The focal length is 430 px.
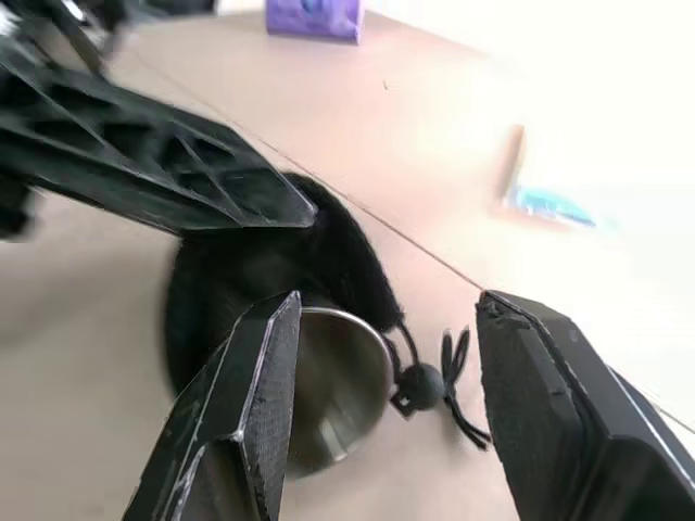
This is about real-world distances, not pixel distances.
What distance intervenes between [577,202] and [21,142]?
1.030 ft

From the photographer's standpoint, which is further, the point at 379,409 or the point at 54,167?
the point at 379,409

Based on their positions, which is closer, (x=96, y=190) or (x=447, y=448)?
(x=96, y=190)

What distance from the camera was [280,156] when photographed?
329 millimetres

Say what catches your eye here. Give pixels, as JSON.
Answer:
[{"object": "black drawstring pouch", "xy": [276, 267]}]

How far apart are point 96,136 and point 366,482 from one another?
135mm

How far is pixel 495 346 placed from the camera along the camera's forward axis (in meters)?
0.09

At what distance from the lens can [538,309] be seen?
8.1 centimetres

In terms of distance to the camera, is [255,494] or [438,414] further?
[438,414]

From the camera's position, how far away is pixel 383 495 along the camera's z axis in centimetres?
14.7

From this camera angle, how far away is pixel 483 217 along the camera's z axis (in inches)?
11.36

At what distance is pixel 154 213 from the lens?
0.09 meters

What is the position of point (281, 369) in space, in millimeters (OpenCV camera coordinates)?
(-11, 20, 78)

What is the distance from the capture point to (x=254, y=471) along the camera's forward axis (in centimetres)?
6.2

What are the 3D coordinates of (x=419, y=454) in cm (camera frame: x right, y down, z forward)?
(3.0, 7.4, 16.2)

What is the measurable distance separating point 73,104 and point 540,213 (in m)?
0.28

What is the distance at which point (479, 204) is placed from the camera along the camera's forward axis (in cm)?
29.9

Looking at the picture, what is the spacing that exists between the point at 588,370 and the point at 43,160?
108 mm
